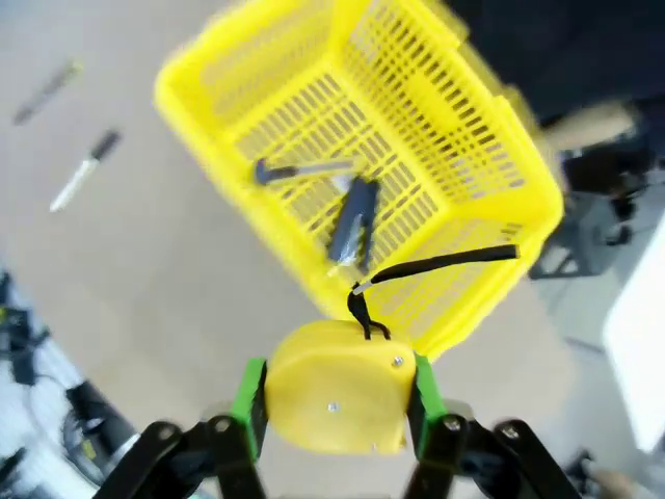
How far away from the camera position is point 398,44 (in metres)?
0.361

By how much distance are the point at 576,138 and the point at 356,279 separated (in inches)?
17.65

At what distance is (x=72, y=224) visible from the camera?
1.393ft

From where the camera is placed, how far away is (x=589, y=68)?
37.1 centimetres

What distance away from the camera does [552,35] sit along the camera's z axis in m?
0.373

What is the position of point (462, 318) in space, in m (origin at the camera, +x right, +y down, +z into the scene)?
(0.120, 0.056, 0.331)

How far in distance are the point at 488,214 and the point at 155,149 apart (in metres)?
0.432

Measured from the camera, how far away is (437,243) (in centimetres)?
47.5

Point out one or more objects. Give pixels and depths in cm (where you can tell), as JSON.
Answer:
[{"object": "black strap", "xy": [437, 265]}, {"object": "utility knife", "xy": [302, 171], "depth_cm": 46.7}, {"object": "stapler", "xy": [353, 220], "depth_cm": 46.1}, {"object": "tape measure", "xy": [335, 388], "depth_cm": 12.1}]

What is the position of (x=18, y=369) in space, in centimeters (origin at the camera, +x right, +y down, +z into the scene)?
(-60.2, 21.3, 51.6)

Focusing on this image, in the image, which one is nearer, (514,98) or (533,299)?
(514,98)

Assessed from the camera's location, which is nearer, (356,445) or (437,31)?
(356,445)

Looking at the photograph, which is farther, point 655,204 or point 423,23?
point 655,204

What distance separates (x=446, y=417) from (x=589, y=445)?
2604mm

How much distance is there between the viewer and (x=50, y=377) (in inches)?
21.69

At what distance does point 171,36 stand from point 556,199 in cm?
53.4

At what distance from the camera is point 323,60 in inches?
18.20

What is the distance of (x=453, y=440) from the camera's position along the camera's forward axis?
3.47 inches
